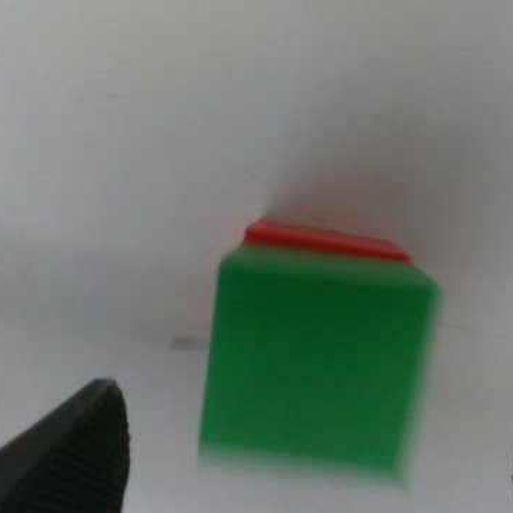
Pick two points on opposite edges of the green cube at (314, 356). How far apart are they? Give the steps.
Real size ≈ 4.6 cm
Opposite edges: (211, 344), (419, 370)
Apparent size = √((419 − 211)² + (370 − 344)²) = 210 px
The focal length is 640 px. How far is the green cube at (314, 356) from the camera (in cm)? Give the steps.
Distance = focal length × real size ÷ apparent size = 640 × 4.6 ÷ 210 = 14.0 cm
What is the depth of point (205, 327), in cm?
24.4
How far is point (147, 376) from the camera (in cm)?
24.7
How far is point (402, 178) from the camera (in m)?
0.23
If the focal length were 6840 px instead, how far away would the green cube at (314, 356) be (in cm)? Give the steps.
Distance = focal length × real size ÷ apparent size = 6840 × 4.6 ÷ 210 = 149.8 cm
